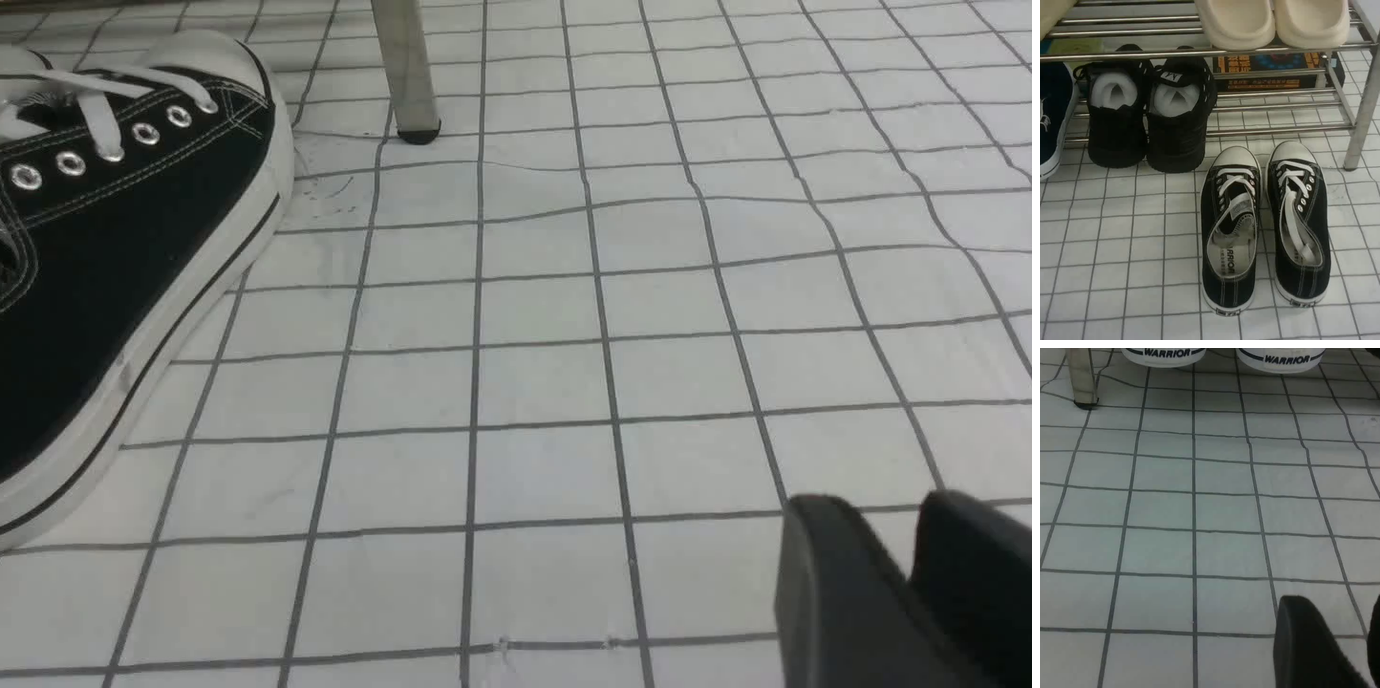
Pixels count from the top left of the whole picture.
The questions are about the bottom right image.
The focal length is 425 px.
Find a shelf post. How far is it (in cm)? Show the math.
Pixel: (1083, 382)
Opposite edges: (1070, 380), (1095, 376)
Apparent size = √((1095 − 1070)² + (380 − 376)²) = 25 px
Real size ≈ 2.2 cm
Distance from the camera = focal length × real size / apparent size = 425 × 2.2 / 25 = 37.4 cm
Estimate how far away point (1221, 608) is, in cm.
25.0
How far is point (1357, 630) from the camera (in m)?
0.244
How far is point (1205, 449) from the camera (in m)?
0.363
